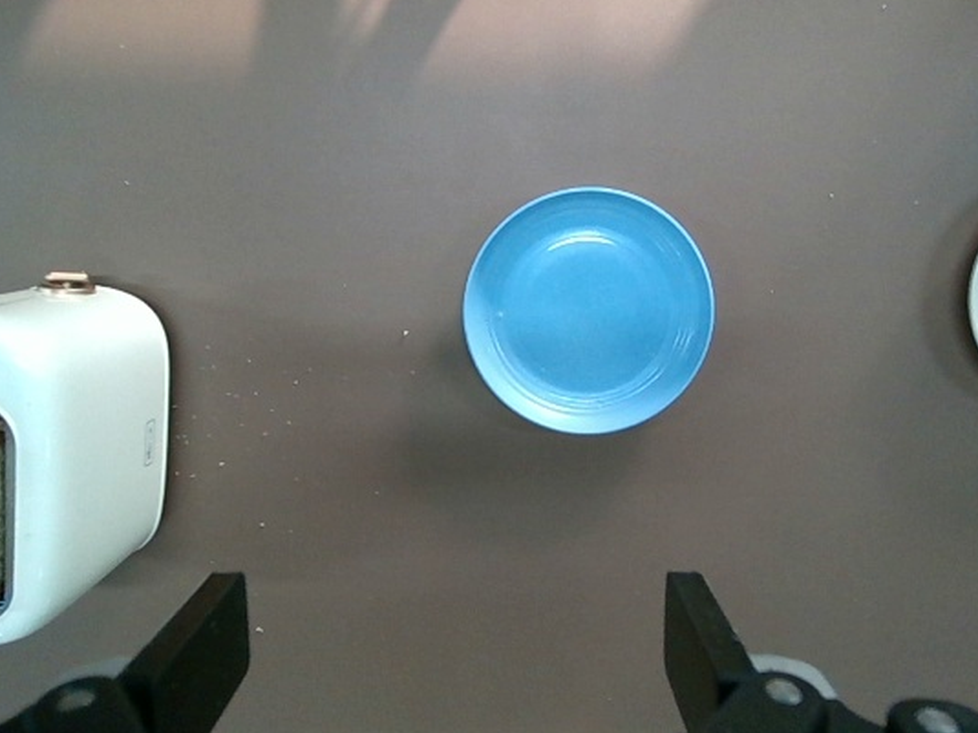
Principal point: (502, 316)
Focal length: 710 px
Along the camera axes (x right, y down, z forward), how far is the toaster from the camera in each direction? Give signed values in cm.
(-28.5, 2.8, 45.4)
